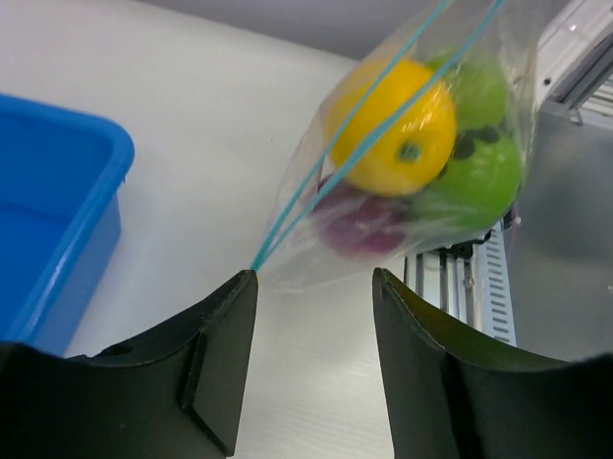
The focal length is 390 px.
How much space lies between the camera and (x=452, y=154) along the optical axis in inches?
9.12

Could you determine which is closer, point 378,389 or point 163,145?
point 378,389

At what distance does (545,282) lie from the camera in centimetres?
47.1

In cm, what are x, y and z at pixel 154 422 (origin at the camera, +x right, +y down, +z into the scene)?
(-2.4, 3.1, 6.0)

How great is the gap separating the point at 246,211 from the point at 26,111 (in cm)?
22.7

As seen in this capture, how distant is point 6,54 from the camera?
20.89 inches

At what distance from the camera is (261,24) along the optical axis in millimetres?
677

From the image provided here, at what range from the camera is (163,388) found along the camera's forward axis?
0.198 ft

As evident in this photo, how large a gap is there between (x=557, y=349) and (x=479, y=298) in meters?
0.100

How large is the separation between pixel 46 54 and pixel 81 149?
0.314 metres

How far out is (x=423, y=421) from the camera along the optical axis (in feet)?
0.250

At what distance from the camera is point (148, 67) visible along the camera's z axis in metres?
0.564

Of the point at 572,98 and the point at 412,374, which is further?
the point at 572,98

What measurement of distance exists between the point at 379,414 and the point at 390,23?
0.600 m

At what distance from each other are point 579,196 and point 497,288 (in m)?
0.245

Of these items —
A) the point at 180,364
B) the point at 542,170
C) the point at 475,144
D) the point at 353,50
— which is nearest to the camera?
the point at 180,364

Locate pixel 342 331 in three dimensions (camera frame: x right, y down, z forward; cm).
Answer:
(3.7, 10.5, 39.7)

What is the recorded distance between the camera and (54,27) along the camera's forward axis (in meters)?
0.577

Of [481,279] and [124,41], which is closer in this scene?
[481,279]

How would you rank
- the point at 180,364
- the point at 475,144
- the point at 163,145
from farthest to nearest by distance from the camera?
the point at 163,145, the point at 475,144, the point at 180,364

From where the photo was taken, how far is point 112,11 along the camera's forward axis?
623mm

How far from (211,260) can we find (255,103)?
10.36 inches

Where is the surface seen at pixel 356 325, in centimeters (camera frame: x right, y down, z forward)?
(5.2, 10.1, 40.3)
